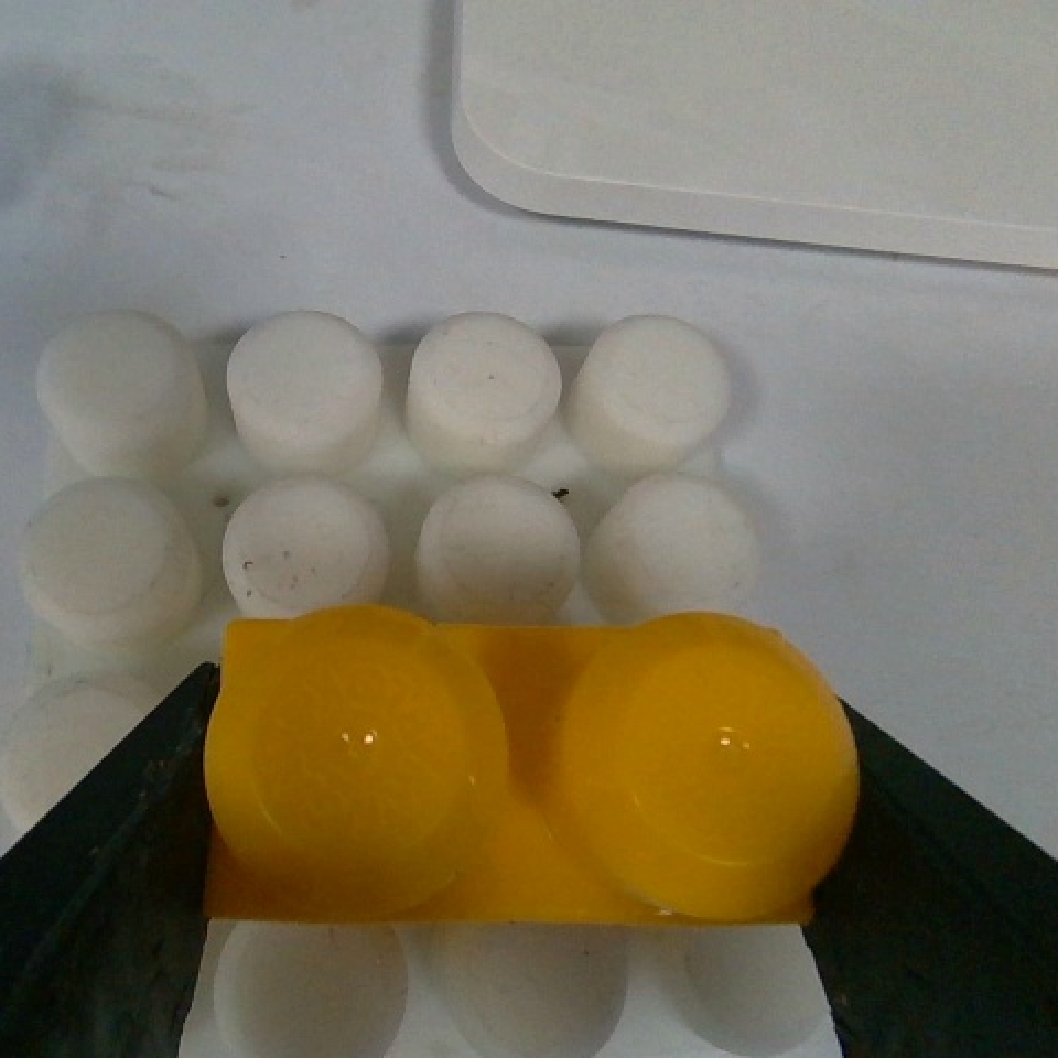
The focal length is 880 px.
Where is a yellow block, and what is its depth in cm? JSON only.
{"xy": [408, 770], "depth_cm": 7.2}
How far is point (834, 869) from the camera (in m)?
0.085
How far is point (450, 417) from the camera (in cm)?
15.0
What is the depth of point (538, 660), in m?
0.090
